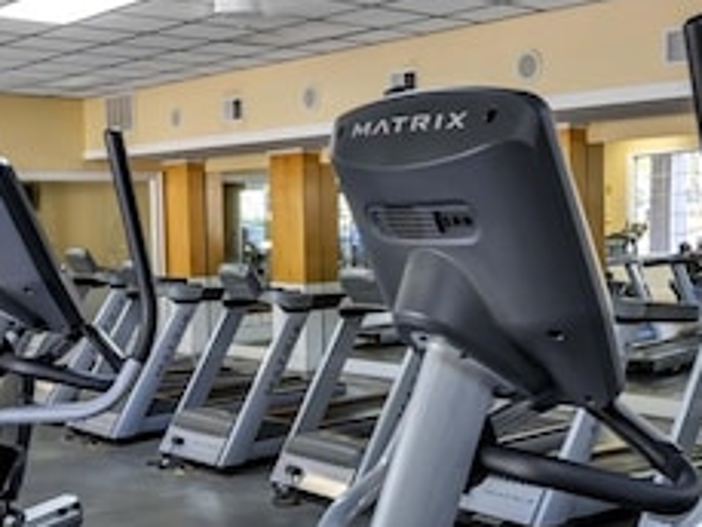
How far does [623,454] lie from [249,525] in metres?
1.91

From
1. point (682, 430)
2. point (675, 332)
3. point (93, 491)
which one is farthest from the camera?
point (675, 332)

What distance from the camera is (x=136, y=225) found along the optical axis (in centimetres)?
236

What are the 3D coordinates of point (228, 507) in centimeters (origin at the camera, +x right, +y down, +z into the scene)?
(-60, 122, 567)

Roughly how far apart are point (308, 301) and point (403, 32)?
104 inches

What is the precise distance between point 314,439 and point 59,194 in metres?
7.24

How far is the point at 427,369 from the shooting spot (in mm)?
1200

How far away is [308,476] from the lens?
5.54 meters

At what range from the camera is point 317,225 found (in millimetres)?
9705

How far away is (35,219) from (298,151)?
7427mm

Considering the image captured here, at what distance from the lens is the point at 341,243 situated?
9.91 meters

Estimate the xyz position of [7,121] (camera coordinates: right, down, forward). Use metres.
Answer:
(-3.23, -1.36, 11.07)

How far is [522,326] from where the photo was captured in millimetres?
1100

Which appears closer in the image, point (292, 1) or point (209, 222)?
point (292, 1)

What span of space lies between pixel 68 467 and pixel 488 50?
12.4 ft

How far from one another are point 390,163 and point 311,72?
26.1 ft

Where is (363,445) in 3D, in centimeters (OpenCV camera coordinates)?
(7, 92, 565)

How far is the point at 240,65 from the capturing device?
9.37 metres

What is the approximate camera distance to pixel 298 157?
379 inches

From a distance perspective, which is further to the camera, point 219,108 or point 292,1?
point 219,108

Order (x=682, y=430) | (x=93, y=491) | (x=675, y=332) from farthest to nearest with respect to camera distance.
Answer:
(x=675, y=332) > (x=93, y=491) > (x=682, y=430)

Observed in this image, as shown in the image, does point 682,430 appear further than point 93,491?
No

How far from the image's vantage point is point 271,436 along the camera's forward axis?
656 cm
